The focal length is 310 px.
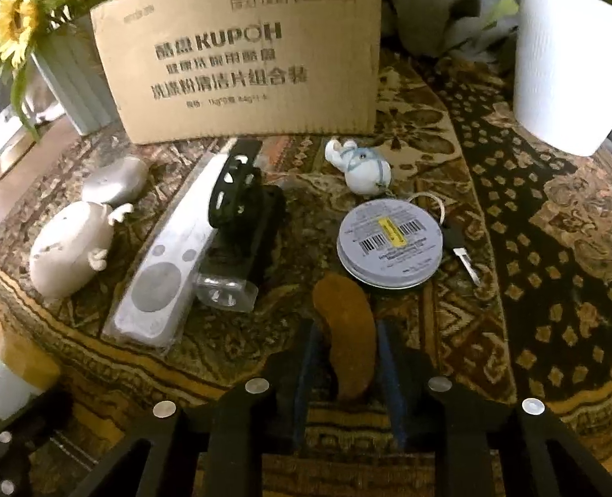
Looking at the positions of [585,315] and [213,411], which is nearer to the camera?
[213,411]

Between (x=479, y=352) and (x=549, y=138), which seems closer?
(x=479, y=352)

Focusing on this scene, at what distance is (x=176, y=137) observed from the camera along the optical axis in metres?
0.253

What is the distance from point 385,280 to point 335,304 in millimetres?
24

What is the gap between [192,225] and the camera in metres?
0.168

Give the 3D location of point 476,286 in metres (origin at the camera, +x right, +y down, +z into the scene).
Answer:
(0.083, 0.019, 0.135)

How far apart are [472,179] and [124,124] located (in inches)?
11.99

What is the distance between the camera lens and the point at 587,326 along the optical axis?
10.8cm

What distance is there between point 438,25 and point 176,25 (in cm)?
29.8

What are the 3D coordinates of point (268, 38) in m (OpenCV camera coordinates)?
(-0.029, -0.139, 0.172)

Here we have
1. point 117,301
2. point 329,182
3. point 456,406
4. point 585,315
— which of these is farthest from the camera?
point 329,182

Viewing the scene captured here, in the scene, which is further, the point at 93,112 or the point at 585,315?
the point at 93,112

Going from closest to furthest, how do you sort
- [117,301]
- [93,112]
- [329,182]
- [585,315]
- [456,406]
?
1. [456,406]
2. [585,315]
3. [117,301]
4. [329,182]
5. [93,112]

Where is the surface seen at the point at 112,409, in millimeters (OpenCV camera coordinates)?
(-95, 76, 113)

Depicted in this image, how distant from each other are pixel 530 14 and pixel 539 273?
224mm

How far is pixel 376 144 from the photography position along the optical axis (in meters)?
0.222

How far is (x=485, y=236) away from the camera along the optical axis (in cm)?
15.5

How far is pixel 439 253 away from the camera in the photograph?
130 millimetres

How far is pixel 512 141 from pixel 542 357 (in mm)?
199

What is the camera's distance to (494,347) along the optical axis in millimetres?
114

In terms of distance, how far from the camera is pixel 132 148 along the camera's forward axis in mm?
272

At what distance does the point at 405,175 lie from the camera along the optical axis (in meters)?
0.195
